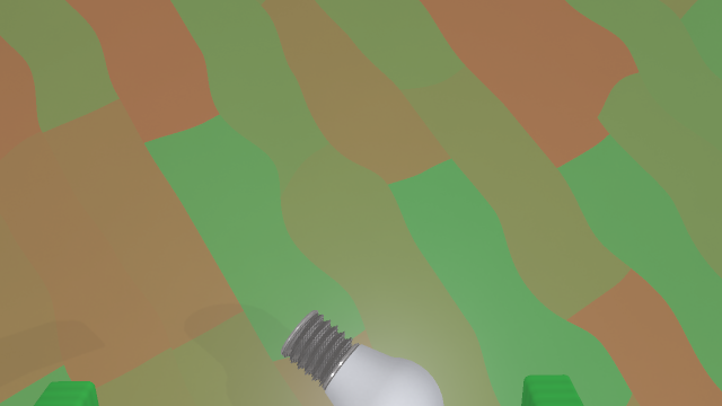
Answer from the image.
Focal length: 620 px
Not the pixel distance, the real one: how far is the spot at x=223, y=309 from the bulb at x=357, y=369? Roughly is fine.

About 5 centimeters

camera to the bulb at x=357, y=369 distance pls
Roughly is fine.

About 17 centimeters

what is distance of the spot at x=503, y=306 to the camera
Roughly is fine.

About 20 centimeters

Distance of the spot at x=163, y=155 from camera < 10 centimeters? Answer yes or no.

No

How far is the spot at x=636, y=227 from where the picture was taken? Roughly is fine.

About 21 centimeters

How far is the spot at x=223, y=309 from where the picture was taken? Roughly is fine.

About 20 centimeters

What's the z-distance of the spot at x=228, y=273 from the camera? Roughly is fine.

About 20 centimeters

distance from camera to the spot at x=228, y=122? Roughly is fine.

About 22 centimeters

